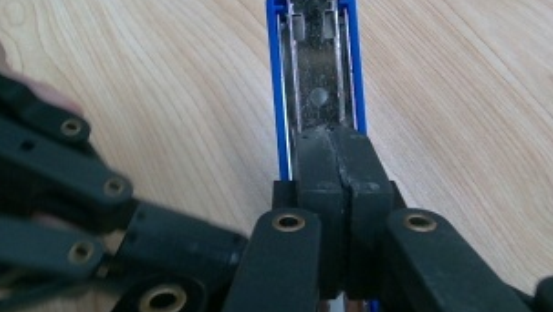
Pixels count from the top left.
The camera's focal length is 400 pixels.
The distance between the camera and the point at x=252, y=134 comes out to 18.8 cm.
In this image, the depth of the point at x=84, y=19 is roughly 23.6 cm.
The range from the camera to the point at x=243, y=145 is 18.5 cm.
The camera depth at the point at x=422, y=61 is 19.9 cm.
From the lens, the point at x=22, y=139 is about 10.5 cm away.
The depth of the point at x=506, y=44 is 19.9 cm.
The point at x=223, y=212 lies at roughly 17.1 cm from the camera.
